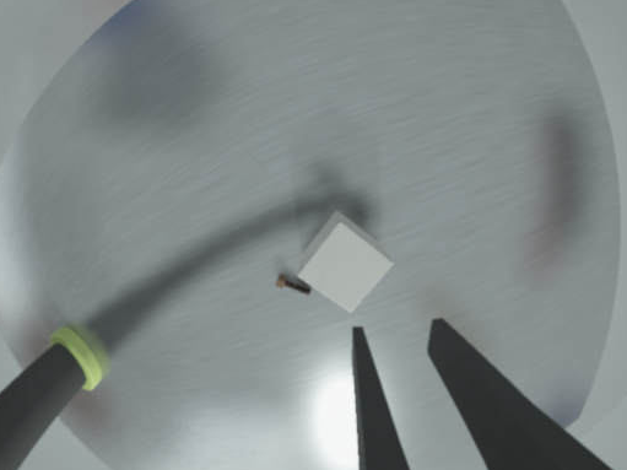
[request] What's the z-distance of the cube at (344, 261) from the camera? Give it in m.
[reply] It's about 0.146 meters away.
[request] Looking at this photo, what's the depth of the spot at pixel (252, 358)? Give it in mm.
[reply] Depth: 212 millimeters.
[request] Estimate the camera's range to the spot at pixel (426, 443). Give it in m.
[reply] Maybe 0.239 meters.
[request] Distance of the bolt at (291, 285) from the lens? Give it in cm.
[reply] Roughly 18.6 centimeters.
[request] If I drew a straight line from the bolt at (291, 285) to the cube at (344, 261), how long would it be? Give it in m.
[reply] Roughly 0.056 meters in a straight line.
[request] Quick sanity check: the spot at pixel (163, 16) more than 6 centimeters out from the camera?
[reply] Yes.
